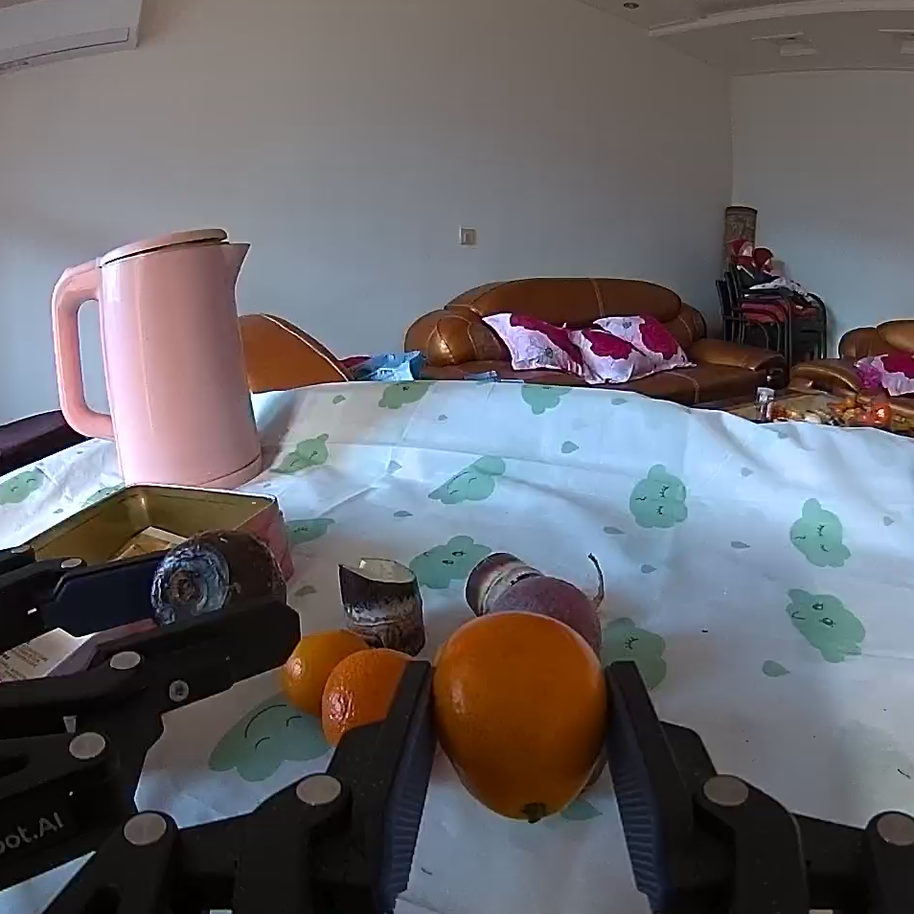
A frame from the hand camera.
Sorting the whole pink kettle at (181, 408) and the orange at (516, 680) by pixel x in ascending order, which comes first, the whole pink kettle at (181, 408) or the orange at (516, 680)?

the whole pink kettle

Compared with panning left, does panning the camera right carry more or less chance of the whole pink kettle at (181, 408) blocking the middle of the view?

less

